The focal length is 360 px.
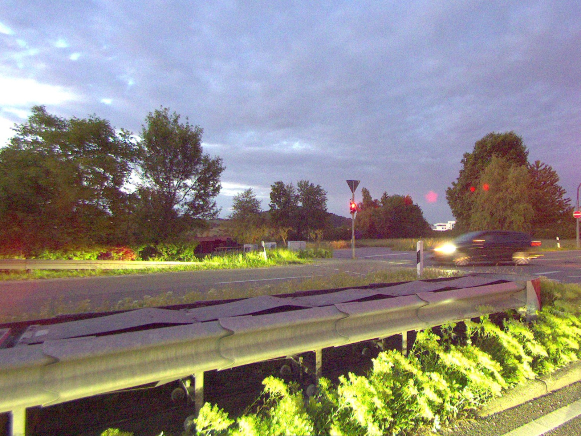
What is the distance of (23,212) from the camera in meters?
15.9

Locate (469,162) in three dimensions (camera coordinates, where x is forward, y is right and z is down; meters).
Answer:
(38.90, 19.92, -5.92)

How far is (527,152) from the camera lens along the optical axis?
123 feet

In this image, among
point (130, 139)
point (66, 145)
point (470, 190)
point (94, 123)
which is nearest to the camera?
point (94, 123)

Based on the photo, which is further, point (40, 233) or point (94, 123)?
point (40, 233)

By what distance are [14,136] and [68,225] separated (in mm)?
4233

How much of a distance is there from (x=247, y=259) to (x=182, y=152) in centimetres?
575

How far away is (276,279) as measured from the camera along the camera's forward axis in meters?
10.8

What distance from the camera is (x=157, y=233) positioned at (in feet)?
56.2

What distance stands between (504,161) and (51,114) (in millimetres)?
38577

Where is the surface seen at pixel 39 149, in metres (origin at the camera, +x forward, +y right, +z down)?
(15.41, -10.37, -2.74)

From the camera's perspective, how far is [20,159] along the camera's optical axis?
1642 cm

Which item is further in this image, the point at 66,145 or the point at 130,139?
the point at 130,139

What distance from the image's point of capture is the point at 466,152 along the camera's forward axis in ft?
131

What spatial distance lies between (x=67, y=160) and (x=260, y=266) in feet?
30.5

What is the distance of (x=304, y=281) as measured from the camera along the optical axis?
10239 mm

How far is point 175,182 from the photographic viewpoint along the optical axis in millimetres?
19443

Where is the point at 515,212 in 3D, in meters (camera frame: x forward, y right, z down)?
(31.58, 20.47, -0.47)

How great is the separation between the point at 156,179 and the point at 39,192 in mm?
5255

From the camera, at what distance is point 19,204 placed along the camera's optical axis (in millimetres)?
16197

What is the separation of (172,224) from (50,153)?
5.67 meters

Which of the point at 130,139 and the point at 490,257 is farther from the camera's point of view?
the point at 130,139

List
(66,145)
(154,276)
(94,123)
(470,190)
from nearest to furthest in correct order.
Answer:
(154,276) → (94,123) → (66,145) → (470,190)
